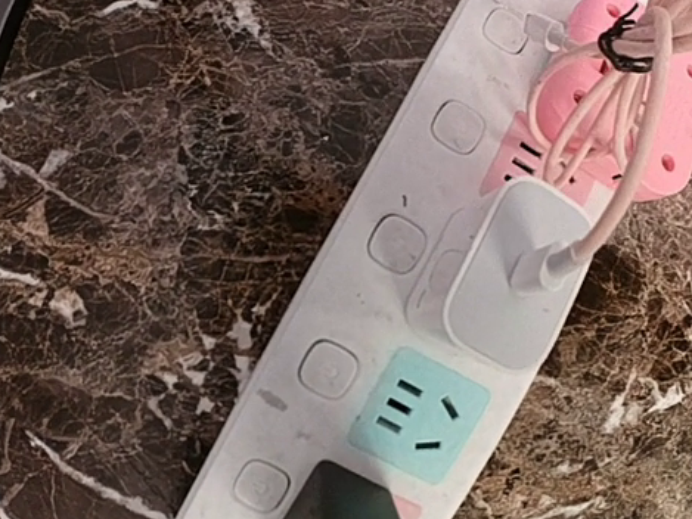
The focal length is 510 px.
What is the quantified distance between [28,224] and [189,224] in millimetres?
67

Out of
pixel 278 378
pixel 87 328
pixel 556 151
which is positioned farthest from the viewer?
pixel 87 328

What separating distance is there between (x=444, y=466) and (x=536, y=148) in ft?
0.336

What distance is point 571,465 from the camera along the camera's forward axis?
0.584ft

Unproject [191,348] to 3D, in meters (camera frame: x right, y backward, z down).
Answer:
(-0.055, -0.171, 0.031)

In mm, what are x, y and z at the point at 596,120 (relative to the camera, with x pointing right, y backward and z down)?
(68, -123, -38)

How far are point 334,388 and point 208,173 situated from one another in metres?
0.088

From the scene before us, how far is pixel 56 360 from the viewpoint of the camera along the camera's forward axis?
167mm

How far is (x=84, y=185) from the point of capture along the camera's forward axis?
0.563 feet

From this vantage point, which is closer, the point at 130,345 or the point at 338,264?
the point at 338,264

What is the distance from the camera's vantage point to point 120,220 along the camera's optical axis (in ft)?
0.564

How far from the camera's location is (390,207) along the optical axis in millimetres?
148

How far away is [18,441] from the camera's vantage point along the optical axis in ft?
0.536

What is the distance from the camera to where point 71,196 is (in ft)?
0.561

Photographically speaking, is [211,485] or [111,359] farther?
[111,359]

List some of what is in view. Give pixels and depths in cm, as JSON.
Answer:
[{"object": "white power strip", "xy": [357, 300], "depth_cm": 14.5}]

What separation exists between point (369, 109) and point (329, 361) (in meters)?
0.093

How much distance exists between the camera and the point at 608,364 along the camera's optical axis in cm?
18.1
